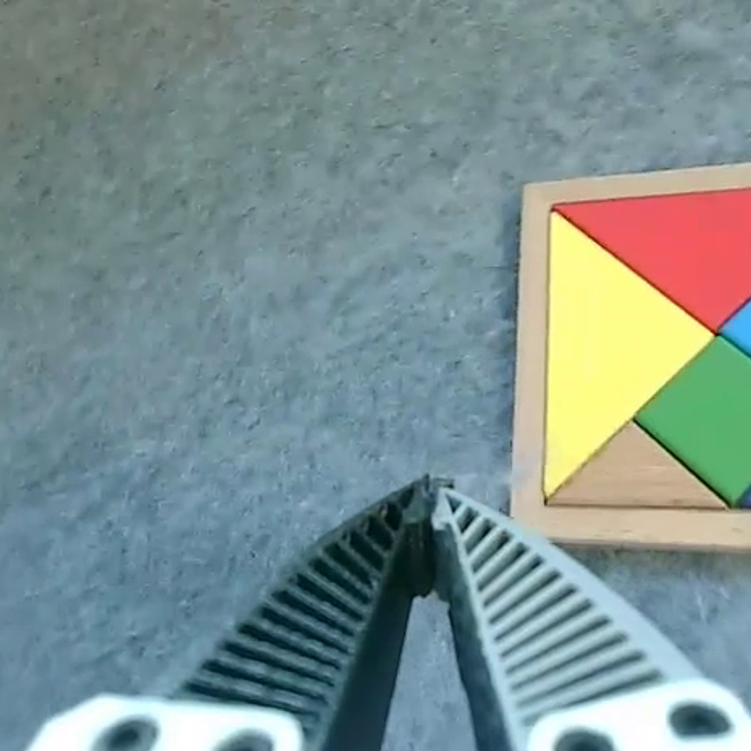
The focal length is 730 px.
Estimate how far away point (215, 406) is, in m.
0.25
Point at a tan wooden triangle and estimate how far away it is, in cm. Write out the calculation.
Position in the image: (632, 475)
Edges: (635, 425), (635, 507)
Span in pixels = 507 - 425 = 82 px
Real span: about 2.3 cm
Depth = focal length * real span / span in pixels = 730 * 2.3 / 82 = 20.5 cm
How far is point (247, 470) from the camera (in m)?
0.24
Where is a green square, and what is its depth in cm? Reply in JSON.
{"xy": [729, 419], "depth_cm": 19.7}
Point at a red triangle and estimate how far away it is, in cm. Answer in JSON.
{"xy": [701, 243], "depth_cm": 22.0}
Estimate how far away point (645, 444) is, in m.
0.20
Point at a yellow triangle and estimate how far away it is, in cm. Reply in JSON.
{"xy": [609, 349], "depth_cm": 21.3}
